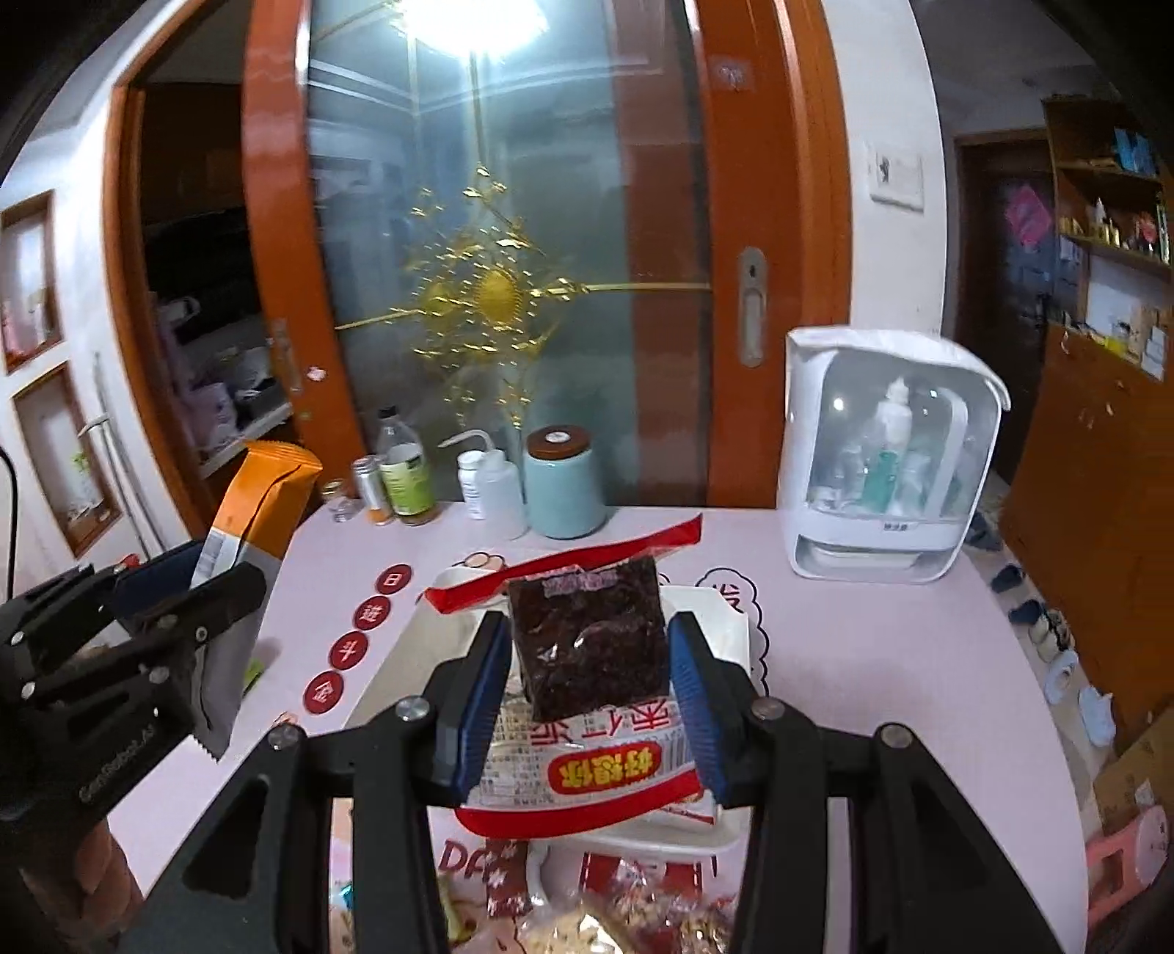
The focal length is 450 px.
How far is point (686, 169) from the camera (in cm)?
45.1
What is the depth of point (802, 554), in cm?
50.0
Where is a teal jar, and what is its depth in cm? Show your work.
Position in the image: (561, 481)
Edge pixels: (524, 491), (598, 474)
Apparent size = √((598 − 524)² + (491 − 474)²) = 76 px
Physical size ≈ 10.3 cm
Distance from the camera = focal length × physical size / apparent size = 450 × 10.3 / 76 = 61.0 cm
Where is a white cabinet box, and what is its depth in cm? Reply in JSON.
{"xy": [888, 455], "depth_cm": 42.5}
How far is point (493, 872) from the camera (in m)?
0.256
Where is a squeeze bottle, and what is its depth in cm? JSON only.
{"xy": [499, 485], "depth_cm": 60.3}
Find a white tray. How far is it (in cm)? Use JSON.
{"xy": [723, 609], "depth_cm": 40.9}
